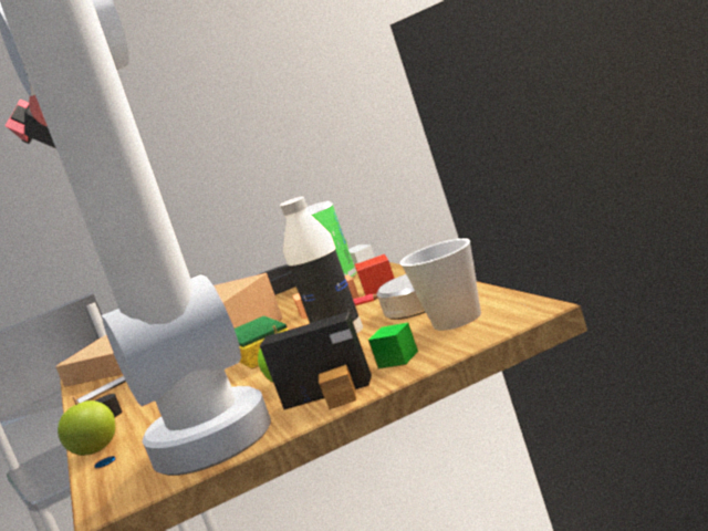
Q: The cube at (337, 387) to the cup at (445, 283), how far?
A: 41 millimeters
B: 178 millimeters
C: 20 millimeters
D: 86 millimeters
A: B
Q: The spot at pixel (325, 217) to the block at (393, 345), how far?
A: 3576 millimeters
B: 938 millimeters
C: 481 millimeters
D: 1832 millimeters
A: C
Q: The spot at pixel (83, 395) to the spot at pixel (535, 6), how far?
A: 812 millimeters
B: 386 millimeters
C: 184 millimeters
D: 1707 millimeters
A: A
